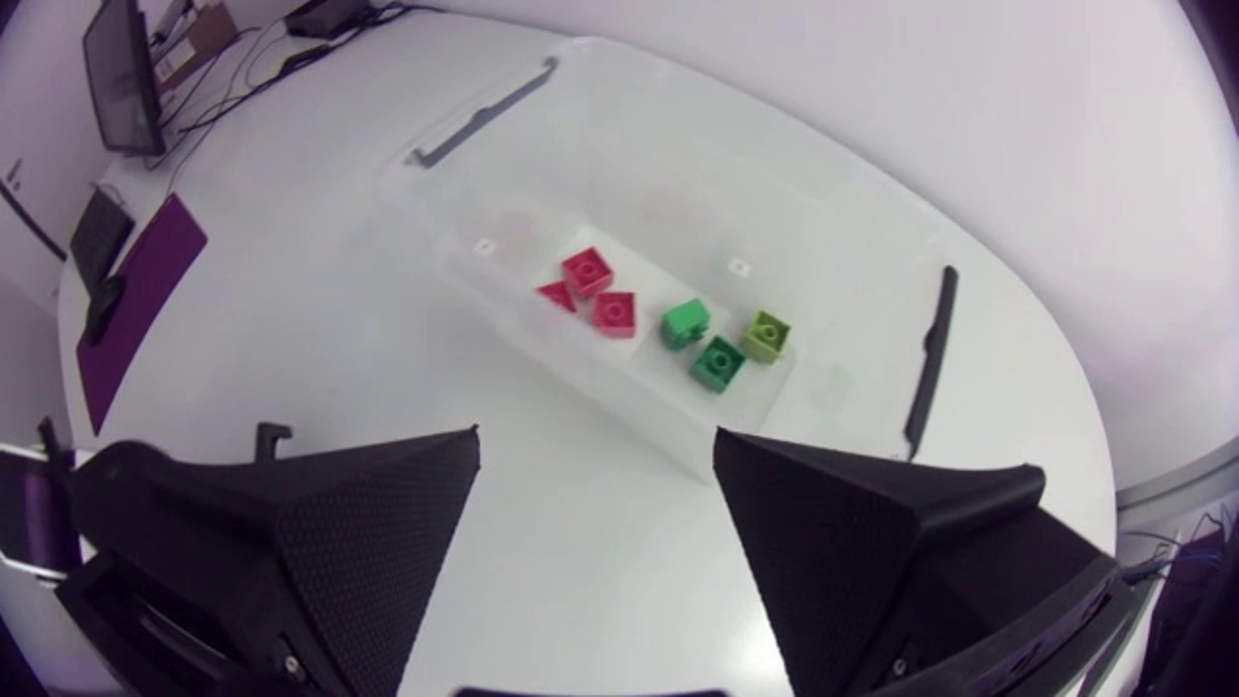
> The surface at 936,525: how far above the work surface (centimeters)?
About 27.8 cm
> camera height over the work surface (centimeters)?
About 32.3 cm
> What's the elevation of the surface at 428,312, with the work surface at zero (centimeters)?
About 0.0 cm
